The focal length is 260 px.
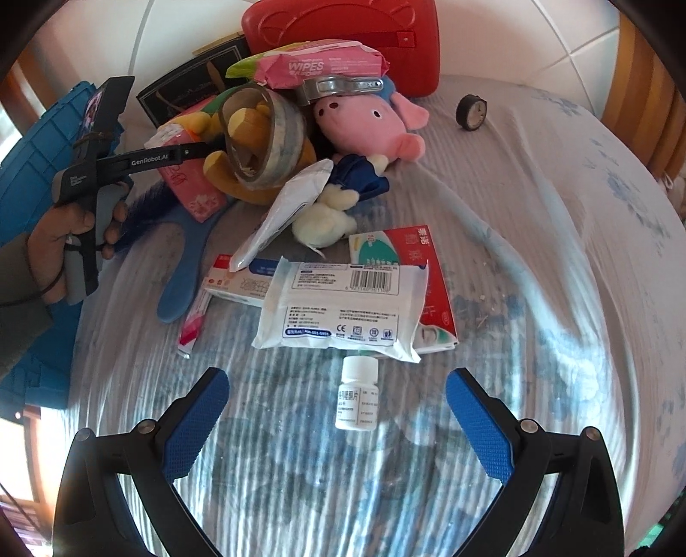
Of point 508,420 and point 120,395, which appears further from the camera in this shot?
point 120,395

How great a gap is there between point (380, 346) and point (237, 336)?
0.135 m

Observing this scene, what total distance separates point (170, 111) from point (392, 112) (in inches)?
18.61

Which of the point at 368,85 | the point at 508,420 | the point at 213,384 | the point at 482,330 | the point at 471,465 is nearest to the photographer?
the point at 508,420

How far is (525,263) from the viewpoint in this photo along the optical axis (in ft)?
0.598

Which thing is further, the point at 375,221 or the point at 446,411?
the point at 375,221

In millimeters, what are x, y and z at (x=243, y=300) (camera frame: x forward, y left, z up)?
(229, 84, -6)

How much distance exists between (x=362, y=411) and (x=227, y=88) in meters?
0.530

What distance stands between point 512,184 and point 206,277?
0.352 metres

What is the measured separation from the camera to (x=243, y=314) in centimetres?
23.6

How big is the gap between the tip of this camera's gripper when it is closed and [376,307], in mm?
52

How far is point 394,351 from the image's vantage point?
159 millimetres

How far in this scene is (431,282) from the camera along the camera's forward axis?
7.58 inches

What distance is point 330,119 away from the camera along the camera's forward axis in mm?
205

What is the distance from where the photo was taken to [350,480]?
159 mm

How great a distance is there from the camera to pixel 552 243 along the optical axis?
19.6 cm

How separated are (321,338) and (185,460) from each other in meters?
0.113

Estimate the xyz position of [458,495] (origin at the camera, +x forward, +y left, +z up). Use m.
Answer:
(0.136, -0.088, -0.148)

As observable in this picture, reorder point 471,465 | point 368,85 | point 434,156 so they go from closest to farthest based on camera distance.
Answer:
point 471,465 < point 368,85 < point 434,156

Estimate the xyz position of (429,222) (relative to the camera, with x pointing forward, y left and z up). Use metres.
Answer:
(0.236, -0.088, 0.068)

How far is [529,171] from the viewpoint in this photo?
24.0 cm

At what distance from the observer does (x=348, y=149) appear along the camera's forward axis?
0.231 m

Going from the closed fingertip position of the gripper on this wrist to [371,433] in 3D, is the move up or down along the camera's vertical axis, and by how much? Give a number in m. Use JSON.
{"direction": "down", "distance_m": 0.065}

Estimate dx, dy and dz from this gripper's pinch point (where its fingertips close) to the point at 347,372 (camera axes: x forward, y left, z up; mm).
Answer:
(46, -6, -17)

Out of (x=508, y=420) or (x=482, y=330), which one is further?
(x=482, y=330)

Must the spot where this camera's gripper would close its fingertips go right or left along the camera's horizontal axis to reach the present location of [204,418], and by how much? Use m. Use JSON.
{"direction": "left", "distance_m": 0.052}

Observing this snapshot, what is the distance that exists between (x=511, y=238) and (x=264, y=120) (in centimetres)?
24.5
